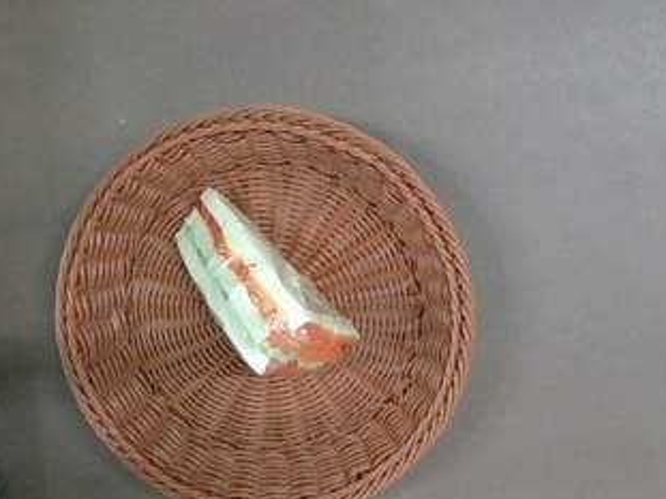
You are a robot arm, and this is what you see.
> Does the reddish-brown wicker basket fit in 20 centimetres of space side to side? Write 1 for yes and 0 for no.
0
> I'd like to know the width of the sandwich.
6.0 centimetres
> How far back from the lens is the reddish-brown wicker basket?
60.2 centimetres
